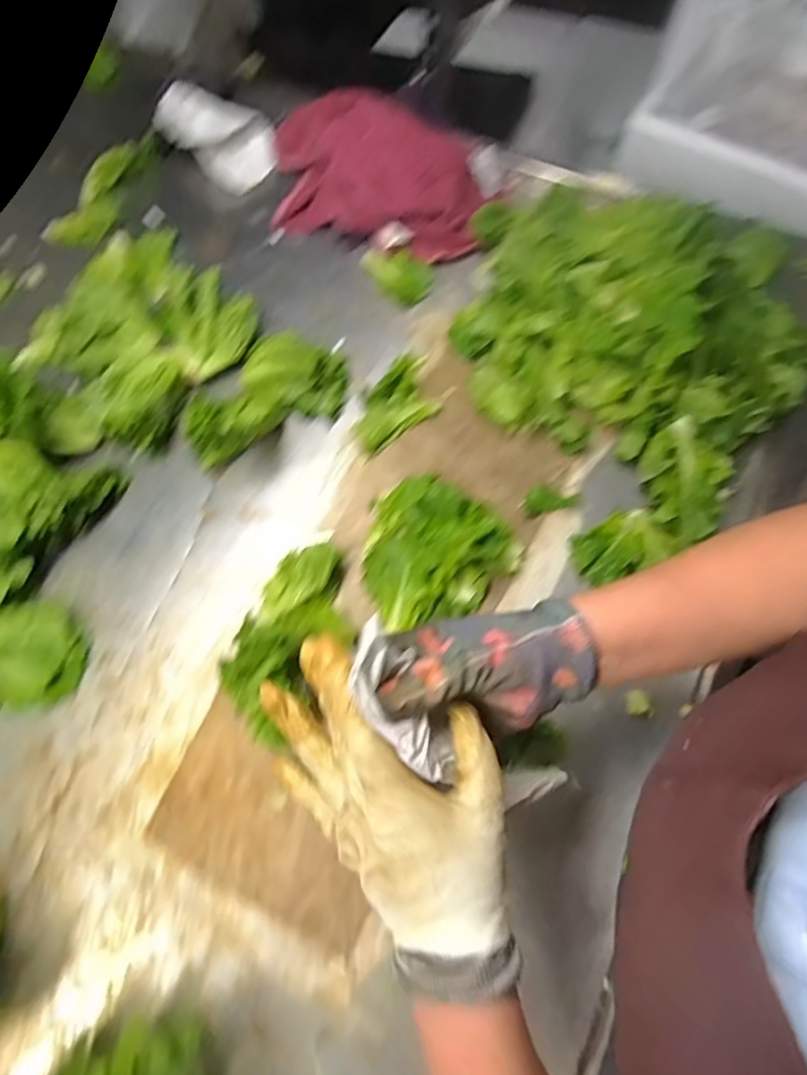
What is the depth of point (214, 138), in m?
0.640
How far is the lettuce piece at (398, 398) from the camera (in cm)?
53.8
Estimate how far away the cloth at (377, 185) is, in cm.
61.7
